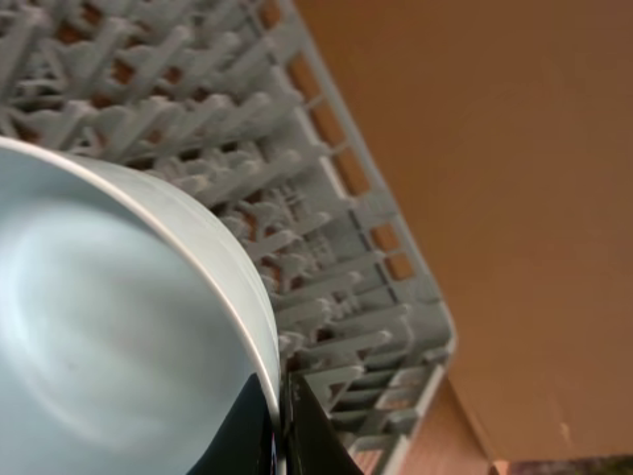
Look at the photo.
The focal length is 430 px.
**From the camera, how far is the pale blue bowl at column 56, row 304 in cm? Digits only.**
13.4

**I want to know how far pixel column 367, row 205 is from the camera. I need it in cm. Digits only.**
42.8

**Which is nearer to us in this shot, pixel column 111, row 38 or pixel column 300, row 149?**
pixel column 111, row 38

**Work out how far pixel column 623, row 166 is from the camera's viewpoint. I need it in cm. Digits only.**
44.1

